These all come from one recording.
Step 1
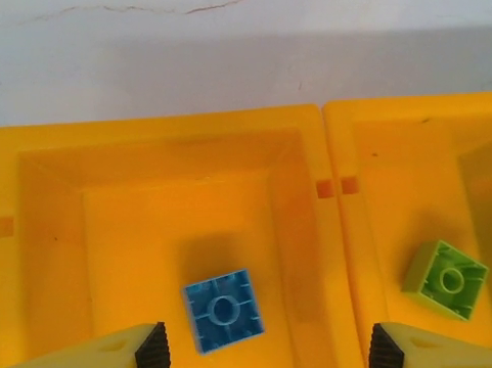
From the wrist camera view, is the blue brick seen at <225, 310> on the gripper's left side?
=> Yes.
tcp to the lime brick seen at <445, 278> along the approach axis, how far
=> 0.103 m more.
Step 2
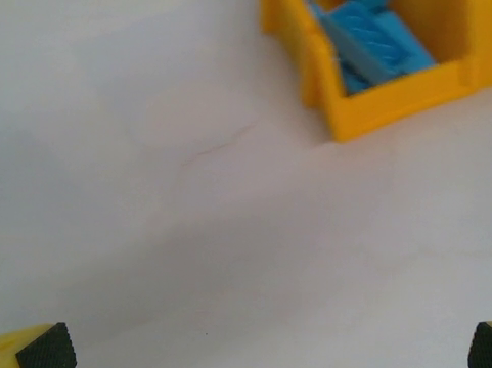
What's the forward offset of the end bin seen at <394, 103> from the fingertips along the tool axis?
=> 0.211 m in the pointing direction.
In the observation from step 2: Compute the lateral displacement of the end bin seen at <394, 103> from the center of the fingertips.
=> Around 0.089 m right.
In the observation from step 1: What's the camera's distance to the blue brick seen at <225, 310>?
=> Roughly 0.188 m from the viewpoint.
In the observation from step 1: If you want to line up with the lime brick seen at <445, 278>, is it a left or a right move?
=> Hmm, right.
